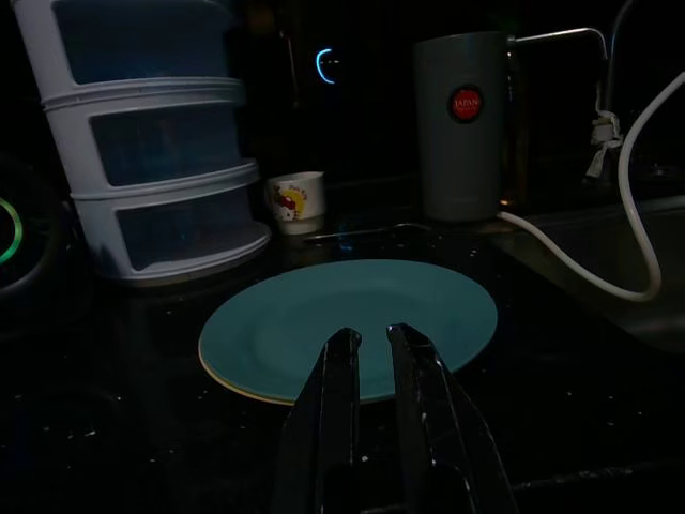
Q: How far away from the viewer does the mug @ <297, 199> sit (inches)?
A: 24.5
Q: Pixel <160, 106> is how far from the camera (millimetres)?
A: 456
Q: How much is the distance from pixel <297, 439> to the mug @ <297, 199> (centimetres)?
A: 56.2
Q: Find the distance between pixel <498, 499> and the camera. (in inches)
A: 2.5
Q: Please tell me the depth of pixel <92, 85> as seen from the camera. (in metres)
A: 0.445
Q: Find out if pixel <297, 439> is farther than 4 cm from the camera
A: Yes
